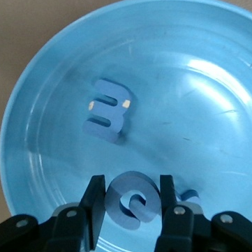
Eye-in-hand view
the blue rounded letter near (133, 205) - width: 1.2 inches.
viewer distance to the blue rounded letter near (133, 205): 5.8 inches.
